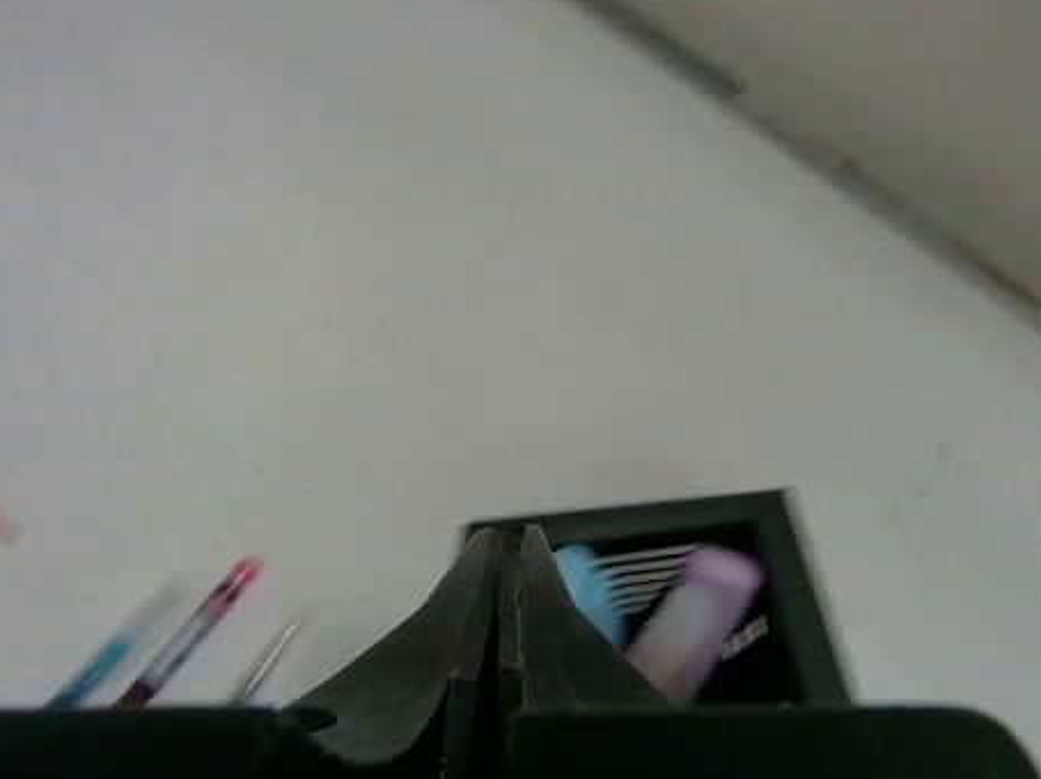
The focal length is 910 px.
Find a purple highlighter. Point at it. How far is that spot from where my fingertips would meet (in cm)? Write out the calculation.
Where the fingertips would meet: pixel (511, 547), depth ~ 14.9 cm
Purple highlighter: pixel (679, 647), depth ~ 26.5 cm
Ahead = object depth - fingertip depth = 26.5 - 14.9 = 11.6 cm
Right of the fingertips ~ 4.5 cm
Down from the fingertips ~ 4.4 cm
Total distance = sqrt(ahead**2 + right**2 + down**2) = sqrt(11.6**2 + 4.5**2 + 4.4**2) = 13.2 cm
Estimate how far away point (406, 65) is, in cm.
54.3
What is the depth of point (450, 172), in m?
0.51
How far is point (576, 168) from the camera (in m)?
0.53
